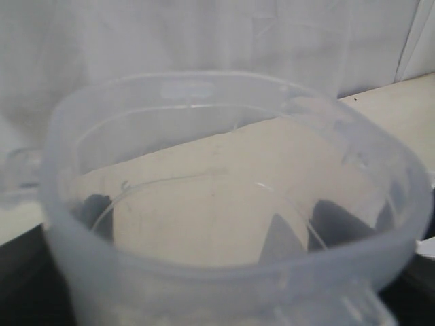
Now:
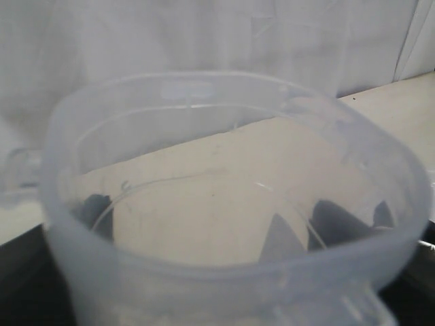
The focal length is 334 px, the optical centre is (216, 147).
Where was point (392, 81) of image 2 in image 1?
[393, 81]
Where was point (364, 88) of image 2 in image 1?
[365, 89]
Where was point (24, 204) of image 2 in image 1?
[24, 204]
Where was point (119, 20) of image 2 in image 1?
[120, 20]
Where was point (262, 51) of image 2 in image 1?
[263, 51]
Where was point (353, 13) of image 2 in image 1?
[355, 14]
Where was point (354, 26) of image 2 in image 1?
[355, 26]
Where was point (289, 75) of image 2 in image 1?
[290, 75]
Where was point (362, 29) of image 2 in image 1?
[363, 29]
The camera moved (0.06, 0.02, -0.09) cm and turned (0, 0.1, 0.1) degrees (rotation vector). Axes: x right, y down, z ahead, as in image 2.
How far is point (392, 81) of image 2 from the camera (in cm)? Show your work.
Match in image 1: (393, 81)
Lens distortion: small
Without the rotation = (393, 81) rotated by (0, -0.1, -0.1) degrees = (392, 81)
Shift in x = 392 - 392 = 0 px, too small to triangulate
Depth ~ 83.0 cm
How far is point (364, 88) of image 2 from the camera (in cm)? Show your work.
Match in image 1: (365, 89)
Lens distortion: small
Without the rotation = (365, 89) rotated by (0, -0.1, -0.1) degrees = (364, 89)
Shift in y = 89 - 88 = 1 px, too small to triangulate
Depth ~ 77.7 cm
